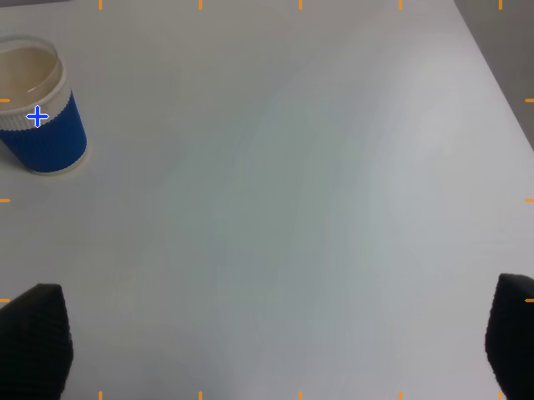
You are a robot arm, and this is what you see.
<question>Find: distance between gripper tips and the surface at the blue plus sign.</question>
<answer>12.9 in.</answer>
